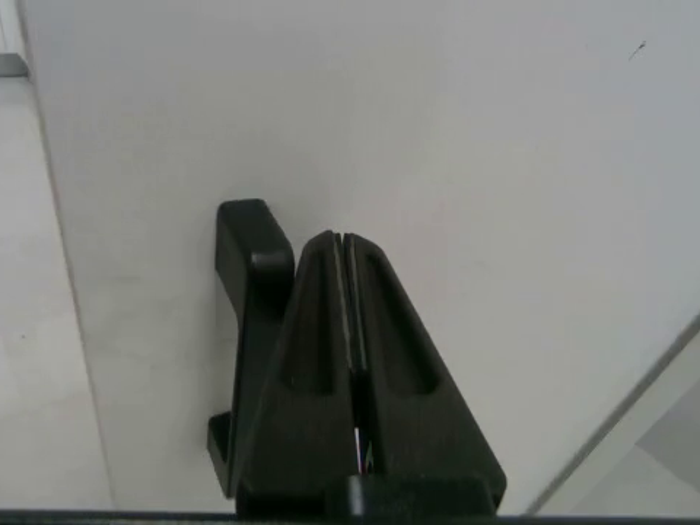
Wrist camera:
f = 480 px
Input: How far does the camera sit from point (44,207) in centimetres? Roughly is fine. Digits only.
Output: 124
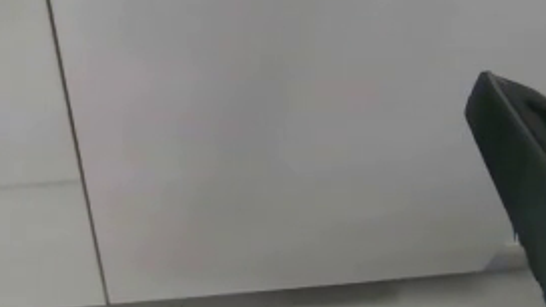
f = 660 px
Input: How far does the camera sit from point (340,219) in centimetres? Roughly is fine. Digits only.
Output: 60
